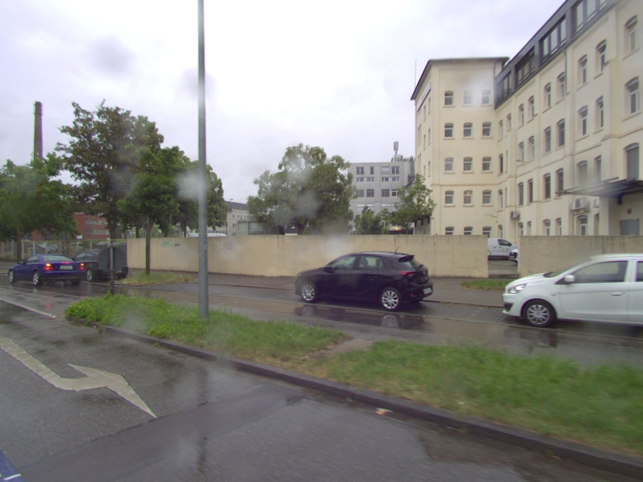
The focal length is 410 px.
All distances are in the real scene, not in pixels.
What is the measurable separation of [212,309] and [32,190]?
15098 millimetres

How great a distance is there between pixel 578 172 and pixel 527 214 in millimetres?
8408

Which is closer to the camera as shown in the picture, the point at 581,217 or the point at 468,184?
the point at 581,217

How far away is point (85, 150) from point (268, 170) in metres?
17.6

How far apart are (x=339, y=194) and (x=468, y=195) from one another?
1124 inches

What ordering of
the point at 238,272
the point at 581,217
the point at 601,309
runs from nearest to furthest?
the point at 601,309, the point at 238,272, the point at 581,217

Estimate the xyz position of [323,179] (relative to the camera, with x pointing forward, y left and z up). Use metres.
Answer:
(19.58, -0.07, 2.85)

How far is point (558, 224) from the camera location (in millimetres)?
33246

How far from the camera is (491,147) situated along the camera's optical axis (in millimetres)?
45771

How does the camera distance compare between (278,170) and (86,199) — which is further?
(86,199)

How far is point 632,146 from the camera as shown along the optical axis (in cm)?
2490

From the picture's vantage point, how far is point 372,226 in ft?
172

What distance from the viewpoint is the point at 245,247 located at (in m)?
19.5

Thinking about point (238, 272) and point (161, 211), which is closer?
point (161, 211)

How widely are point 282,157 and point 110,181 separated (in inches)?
644

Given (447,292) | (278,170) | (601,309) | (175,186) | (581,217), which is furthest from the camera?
(581,217)

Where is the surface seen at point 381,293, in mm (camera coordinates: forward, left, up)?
(10619, -1543, -1320)

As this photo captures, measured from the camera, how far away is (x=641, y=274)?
774cm

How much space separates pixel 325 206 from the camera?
20.5 m

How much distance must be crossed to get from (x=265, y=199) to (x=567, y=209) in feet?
76.4

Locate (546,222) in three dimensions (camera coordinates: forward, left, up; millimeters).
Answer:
(35344, -18923, 1517)

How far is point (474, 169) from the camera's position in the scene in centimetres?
4587

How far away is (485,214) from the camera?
45.7 meters
